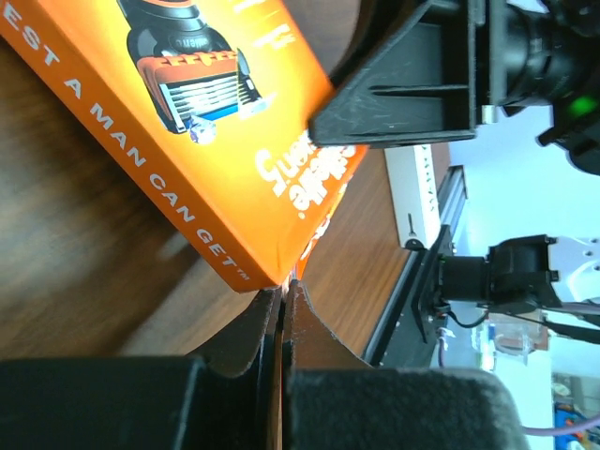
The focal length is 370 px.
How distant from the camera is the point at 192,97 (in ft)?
0.396

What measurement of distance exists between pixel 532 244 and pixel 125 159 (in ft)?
1.509

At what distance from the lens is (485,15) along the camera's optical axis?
17.5 cm

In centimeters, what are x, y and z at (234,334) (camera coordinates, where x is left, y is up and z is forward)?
(1.7, -2.6, 8.9)

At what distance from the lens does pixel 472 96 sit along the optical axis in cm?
17.4

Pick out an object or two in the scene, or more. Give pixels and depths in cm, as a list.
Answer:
- box (187,122): 11.8 cm

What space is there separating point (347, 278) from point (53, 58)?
9.88 inches

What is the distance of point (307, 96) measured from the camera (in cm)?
16.2

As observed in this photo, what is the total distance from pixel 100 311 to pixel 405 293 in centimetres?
35.6

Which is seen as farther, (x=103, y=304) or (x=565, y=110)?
(x=565, y=110)

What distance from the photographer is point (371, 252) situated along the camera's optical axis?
1.164 ft

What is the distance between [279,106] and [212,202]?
5.5cm

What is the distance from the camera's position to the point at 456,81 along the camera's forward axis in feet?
0.581

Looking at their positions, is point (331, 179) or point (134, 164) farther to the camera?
point (331, 179)

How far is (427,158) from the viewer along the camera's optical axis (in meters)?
0.394

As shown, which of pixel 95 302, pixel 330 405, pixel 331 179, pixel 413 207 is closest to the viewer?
pixel 330 405

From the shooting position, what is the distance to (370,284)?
35.1 centimetres

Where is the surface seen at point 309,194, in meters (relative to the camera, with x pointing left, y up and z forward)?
(-0.002, 0.014, 0.153)
